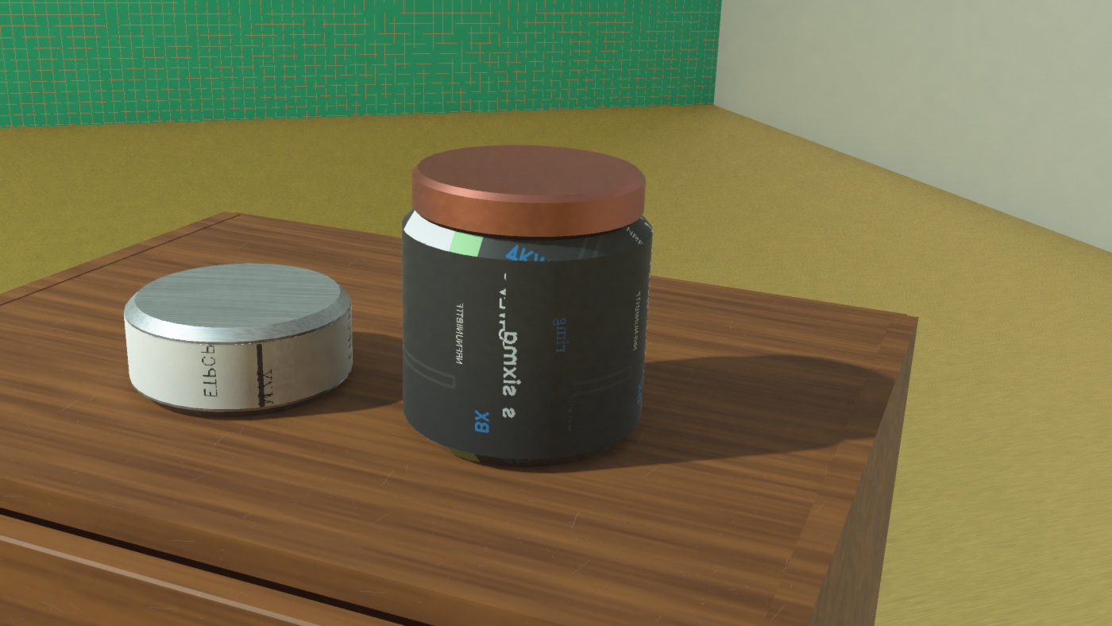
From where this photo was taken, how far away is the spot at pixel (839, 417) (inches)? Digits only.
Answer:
18.2
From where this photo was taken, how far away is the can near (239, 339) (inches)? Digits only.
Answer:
17.0
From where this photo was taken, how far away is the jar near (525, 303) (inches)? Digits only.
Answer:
15.3
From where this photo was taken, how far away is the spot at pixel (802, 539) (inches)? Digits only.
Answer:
14.7
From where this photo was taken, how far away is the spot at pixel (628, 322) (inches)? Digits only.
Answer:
16.1
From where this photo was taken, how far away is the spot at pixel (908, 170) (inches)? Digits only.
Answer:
118.4
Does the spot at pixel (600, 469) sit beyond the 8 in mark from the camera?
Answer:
yes
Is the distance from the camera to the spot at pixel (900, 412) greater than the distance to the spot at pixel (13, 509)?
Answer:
yes
